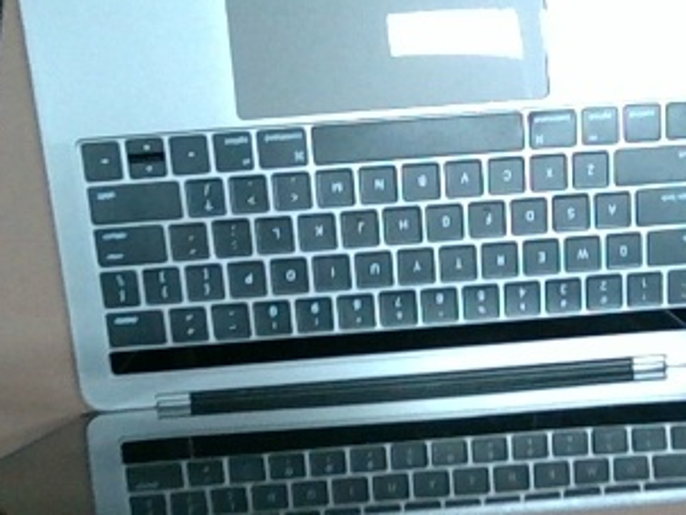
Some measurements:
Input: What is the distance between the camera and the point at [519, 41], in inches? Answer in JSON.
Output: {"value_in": 15.3}
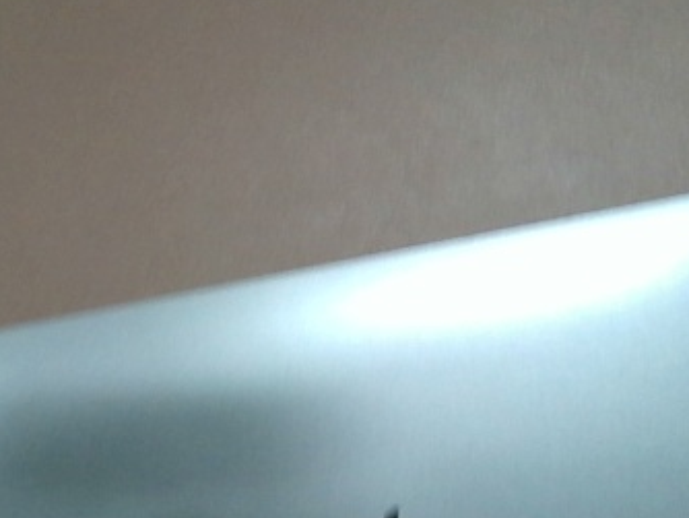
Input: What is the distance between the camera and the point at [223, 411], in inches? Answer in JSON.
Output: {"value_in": 10.8}
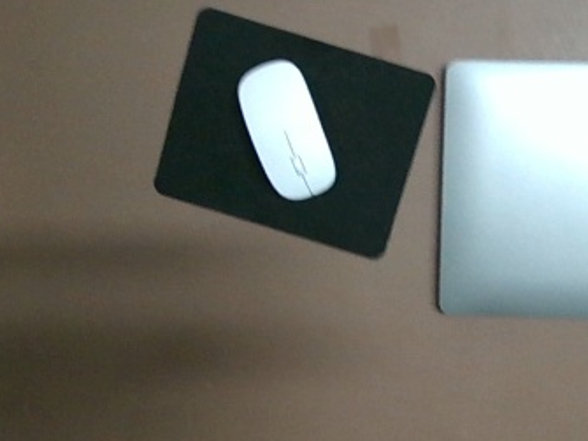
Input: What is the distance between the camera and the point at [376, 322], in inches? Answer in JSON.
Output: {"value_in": 22.9}
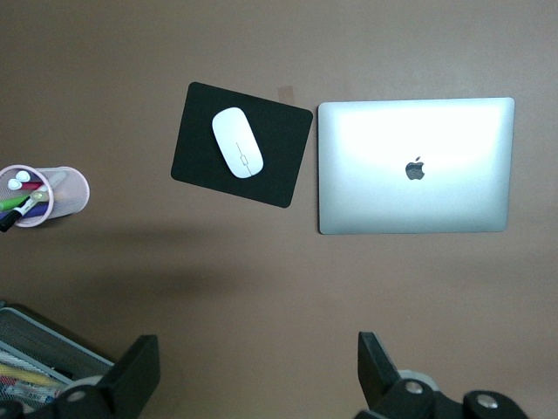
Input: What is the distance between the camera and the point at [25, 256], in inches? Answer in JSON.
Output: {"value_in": 23.4}
